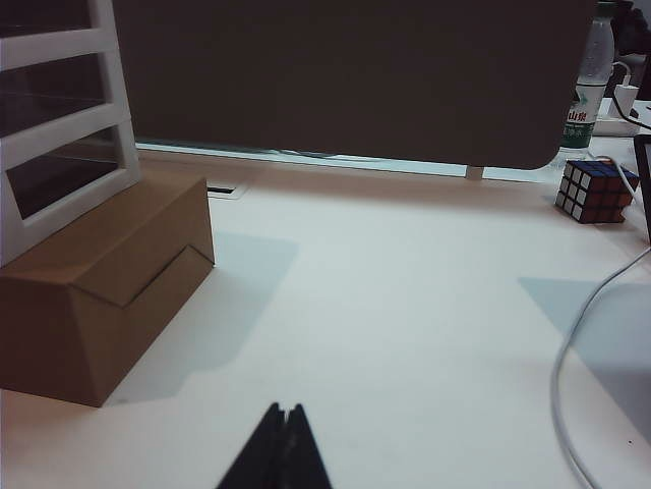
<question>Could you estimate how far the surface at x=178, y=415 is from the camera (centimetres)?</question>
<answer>29 centimetres</answer>
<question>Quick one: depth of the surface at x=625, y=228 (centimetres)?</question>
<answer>54 centimetres</answer>
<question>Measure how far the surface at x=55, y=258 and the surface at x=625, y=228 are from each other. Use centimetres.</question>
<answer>57 centimetres</answer>
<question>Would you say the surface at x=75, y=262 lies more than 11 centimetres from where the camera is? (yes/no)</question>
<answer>yes</answer>
